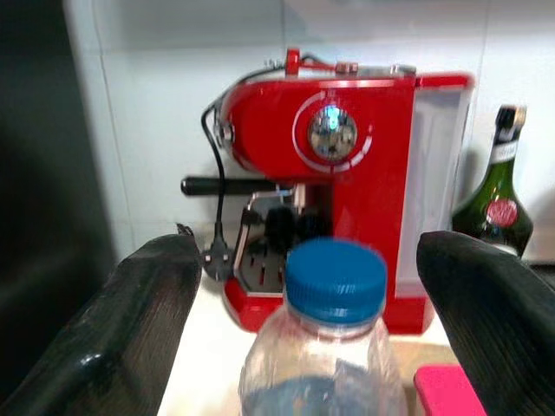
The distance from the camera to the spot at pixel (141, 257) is 7.8 cm.
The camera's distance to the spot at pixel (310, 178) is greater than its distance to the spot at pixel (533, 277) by 28.0 cm.
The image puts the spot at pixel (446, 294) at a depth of 8.6 cm.
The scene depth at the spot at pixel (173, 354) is 7.9 cm.
